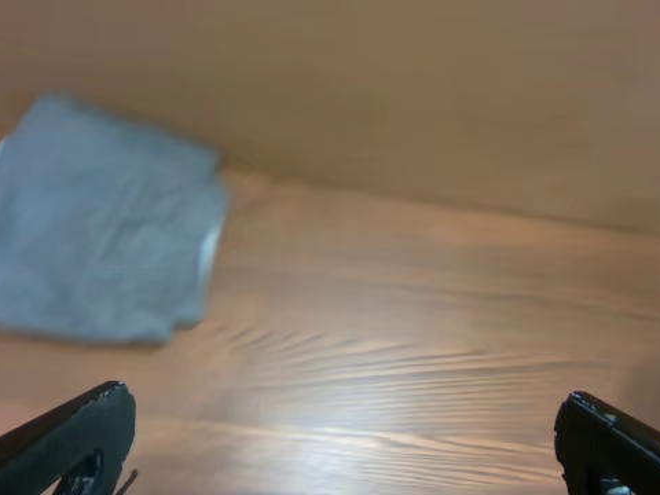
farther item, the point at column 582, row 231 vs the shorts at pixel column 85, row 241: the point at column 582, row 231
sensor-to-point at column 206, row 432 distance: 53.6 cm
estimated 3D distance, the shorts at pixel column 85, row 241 to the point at column 202, row 261: 14.0 cm
the point at column 582, row 231 to the point at column 315, row 109 straight line: 54.1 cm
